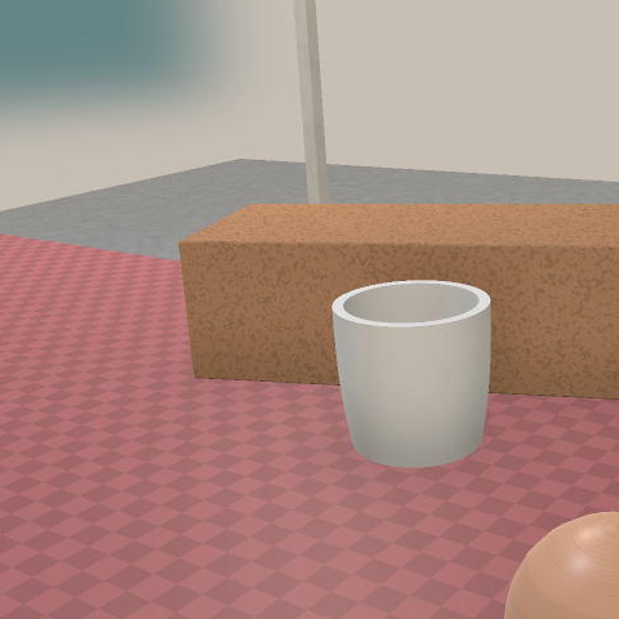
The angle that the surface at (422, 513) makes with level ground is 0 degrees.
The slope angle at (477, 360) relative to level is 88 degrees.
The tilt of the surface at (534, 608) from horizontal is 63 degrees.
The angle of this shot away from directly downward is 73 degrees.
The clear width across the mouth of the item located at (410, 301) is 5.6 cm.
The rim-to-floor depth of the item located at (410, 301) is 5.8 cm.
